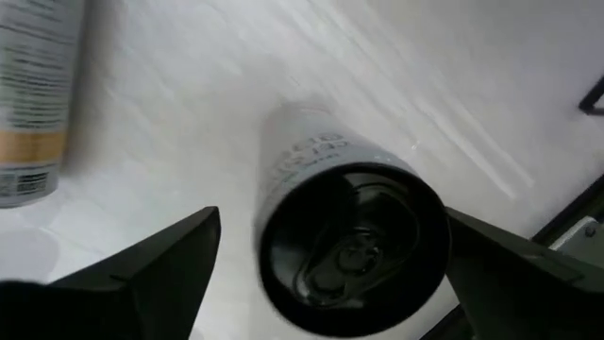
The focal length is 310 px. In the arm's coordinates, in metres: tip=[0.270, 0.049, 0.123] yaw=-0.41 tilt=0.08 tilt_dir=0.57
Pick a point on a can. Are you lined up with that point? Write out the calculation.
Can: pixel (41, 27)
Where the gripper would land: (330, 222)
Offset right in the image ≈ -0.134 m
Offset up in the image ≈ 0.074 m
Image right, in the arm's axes = (cos(yaw), sin(yaw)) = (cos(-0.41), sin(-0.41)) = (0.917, -0.399)
Image up, in the arm's axes = (-sin(yaw), cos(yaw)) = (0.399, 0.917)
Move = offset right × image right + offset up × image up = -0.134 × (0.917, -0.399) + 0.074 × (0.399, 0.917) = (-0.093, 0.121) m
Target = tip + move = (0.270, 0.049) + (-0.093, 0.121) = (0.177, 0.170) m
Length of the move = √((-0.093)² + 0.121²) = 0.153 m
Lined up (within 0.02 m)? 0.153 ≥ 0.02, so no
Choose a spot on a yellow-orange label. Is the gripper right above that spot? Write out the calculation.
Yellow-orange label: pixel (25, 147)
Where the gripper would land: (330, 222)
Offset right in the image ≈ -0.155 m
Offset up in the image ≈ 0.015 m
Image right, in the arm's axes = (cos(yaw), sin(yaw)) = (cos(-0.41), sin(-0.41)) = (0.917, -0.399)
Image up, in the arm's axes = (-sin(yaw), cos(yaw)) = (0.399, 0.917)
Move = offset right × image right + offset up × image up = -0.155 × (0.917, -0.399) + 0.015 × (0.399, 0.917) = (-0.136, 0.076) m
Target = tip + move = (0.270, 0.049) + (-0.136, 0.076) = (0.134, 0.125) m
Length of the move = √((-0.136)² + 0.076²) = 0.156 m
Lined up (within 0.02 m)? 0.156 ≥ 0.02, so no
